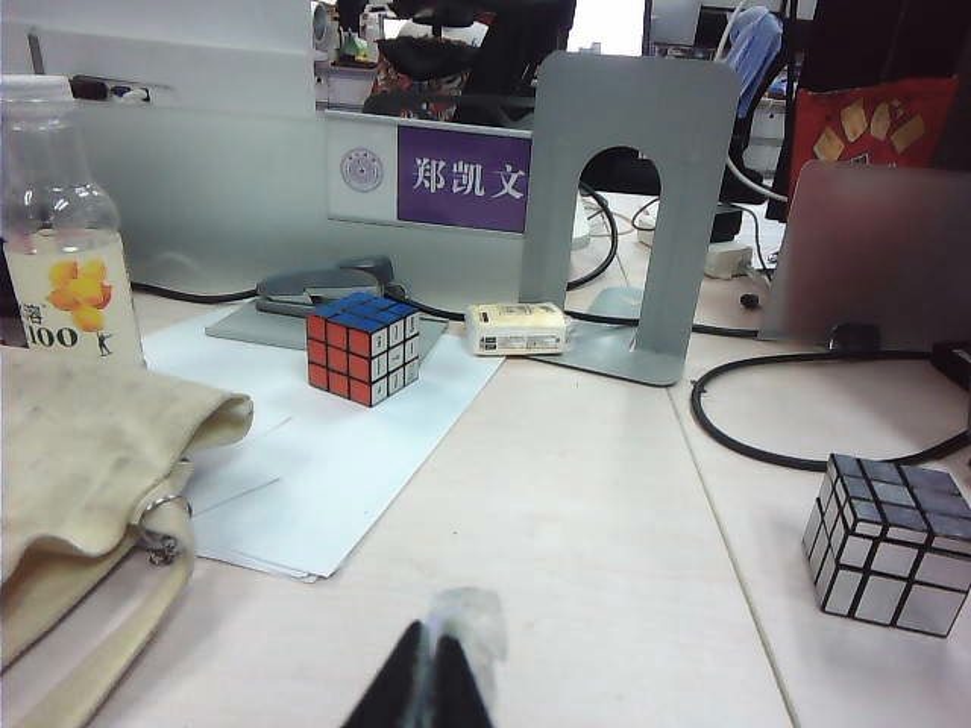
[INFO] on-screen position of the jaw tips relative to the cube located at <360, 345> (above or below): below
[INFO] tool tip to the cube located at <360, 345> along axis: 33.8 cm
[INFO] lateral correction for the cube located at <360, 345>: left
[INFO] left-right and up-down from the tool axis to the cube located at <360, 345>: 8.9 cm left / 15.1 cm down
